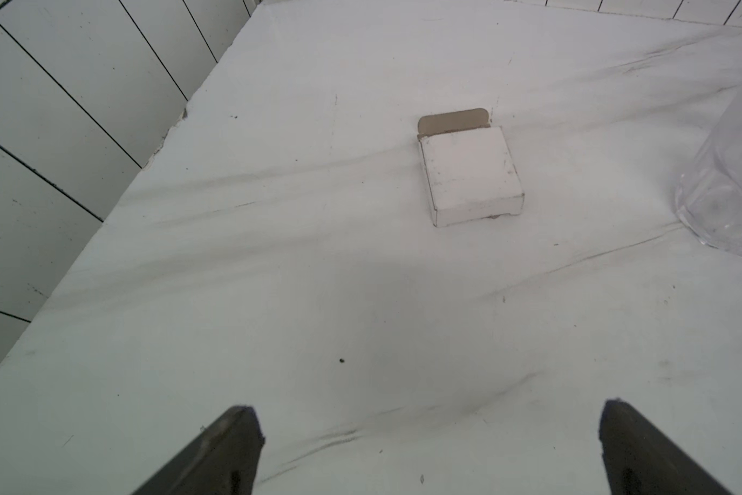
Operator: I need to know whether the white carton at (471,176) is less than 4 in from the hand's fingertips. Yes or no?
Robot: no
